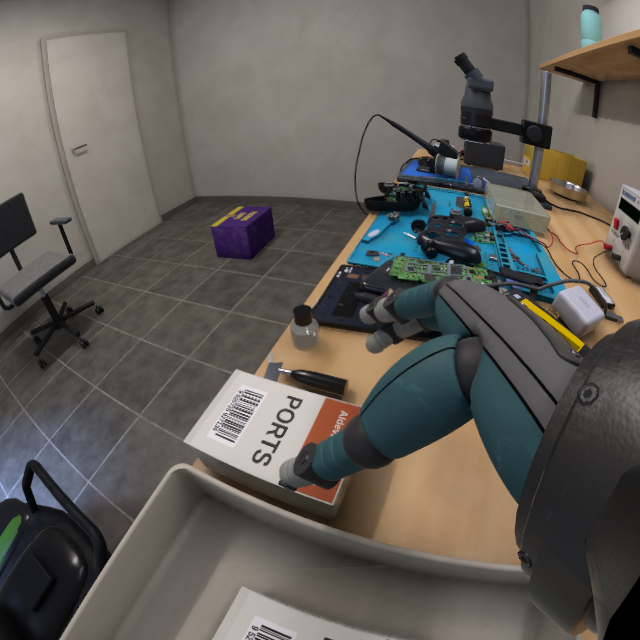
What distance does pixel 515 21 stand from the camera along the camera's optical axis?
1.194 metres

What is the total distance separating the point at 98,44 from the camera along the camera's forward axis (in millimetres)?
1408

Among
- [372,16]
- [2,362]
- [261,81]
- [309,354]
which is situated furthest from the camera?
[261,81]

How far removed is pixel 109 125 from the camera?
1.900 metres

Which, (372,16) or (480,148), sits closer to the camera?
(480,148)

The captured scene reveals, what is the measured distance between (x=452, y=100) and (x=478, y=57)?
426 millimetres

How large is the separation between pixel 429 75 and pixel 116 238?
2921mm

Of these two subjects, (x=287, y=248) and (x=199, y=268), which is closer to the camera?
(x=199, y=268)

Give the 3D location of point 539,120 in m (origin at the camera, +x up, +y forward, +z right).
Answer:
(0.504, 0.548, 0.555)

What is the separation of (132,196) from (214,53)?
1.584 metres

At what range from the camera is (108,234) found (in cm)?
226.9

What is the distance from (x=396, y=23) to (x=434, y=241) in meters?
2.419

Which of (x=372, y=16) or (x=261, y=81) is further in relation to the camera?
(x=261, y=81)

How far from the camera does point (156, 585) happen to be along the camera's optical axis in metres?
0.127

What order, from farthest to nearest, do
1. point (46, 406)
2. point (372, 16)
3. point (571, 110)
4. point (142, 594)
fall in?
point (372, 16) → point (46, 406) → point (571, 110) → point (142, 594)

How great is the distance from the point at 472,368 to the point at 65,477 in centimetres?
142.0

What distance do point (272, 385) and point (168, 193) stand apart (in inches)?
131.95

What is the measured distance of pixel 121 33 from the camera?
5.023 feet

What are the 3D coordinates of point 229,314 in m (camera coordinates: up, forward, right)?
(0.028, 1.582, -0.467)

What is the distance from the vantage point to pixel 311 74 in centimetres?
204.6

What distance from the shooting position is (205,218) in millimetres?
2786

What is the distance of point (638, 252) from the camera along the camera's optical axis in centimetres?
33.4

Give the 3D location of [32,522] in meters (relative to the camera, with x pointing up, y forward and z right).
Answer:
(-0.564, 0.481, -0.800)
